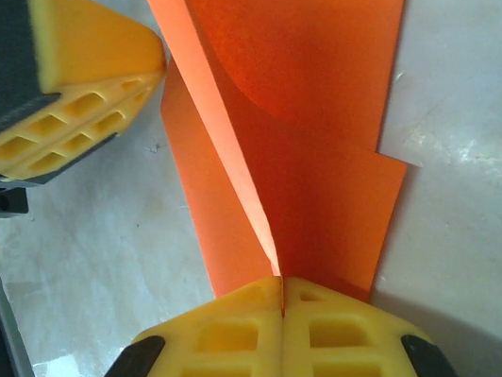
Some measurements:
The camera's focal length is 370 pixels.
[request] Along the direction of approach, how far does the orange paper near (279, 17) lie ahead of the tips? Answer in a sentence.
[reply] The approach-axis offset between the TCP and the orange paper near (279, 17) is 1.5in.
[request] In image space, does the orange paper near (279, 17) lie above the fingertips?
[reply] Yes.
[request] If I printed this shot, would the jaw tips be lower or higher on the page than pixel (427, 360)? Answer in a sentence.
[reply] In the shot, the jaw tips appear higher than pixel (427, 360).
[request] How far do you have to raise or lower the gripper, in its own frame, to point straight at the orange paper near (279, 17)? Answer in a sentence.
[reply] The gripper's vertical error to the orange paper near (279, 17), expressed in its own frame, is 2.5in up.
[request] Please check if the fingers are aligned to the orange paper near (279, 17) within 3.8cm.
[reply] no
